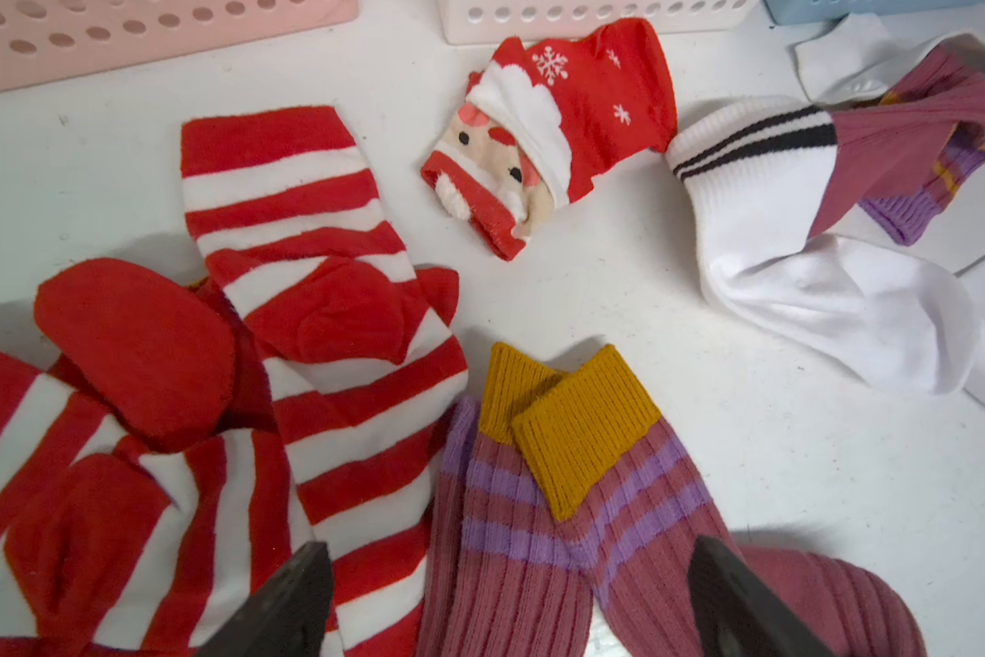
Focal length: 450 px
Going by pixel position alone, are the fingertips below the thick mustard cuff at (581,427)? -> yes
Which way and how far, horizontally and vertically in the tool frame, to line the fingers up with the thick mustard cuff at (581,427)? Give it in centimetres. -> 3.0 to the right, 4.7 down
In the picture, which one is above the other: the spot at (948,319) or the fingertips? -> the spot at (948,319)
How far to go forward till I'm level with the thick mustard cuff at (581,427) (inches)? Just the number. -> 3.7
